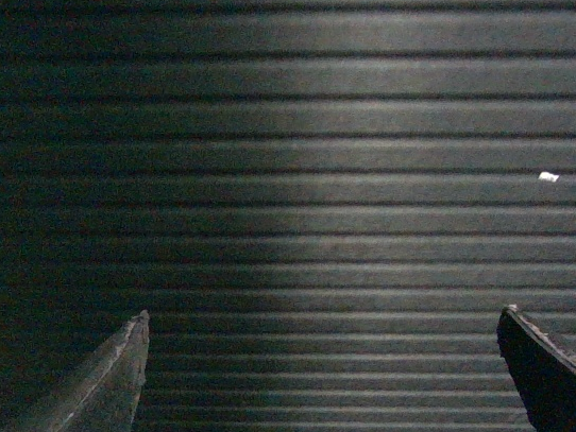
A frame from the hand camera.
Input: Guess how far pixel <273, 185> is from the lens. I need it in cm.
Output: Approximately 27.8 centimetres.
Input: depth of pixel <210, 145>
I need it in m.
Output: 0.264 metres.
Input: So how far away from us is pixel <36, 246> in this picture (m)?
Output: That's 0.294 metres.
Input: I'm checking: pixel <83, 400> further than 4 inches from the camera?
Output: no
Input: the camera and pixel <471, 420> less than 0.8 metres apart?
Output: yes
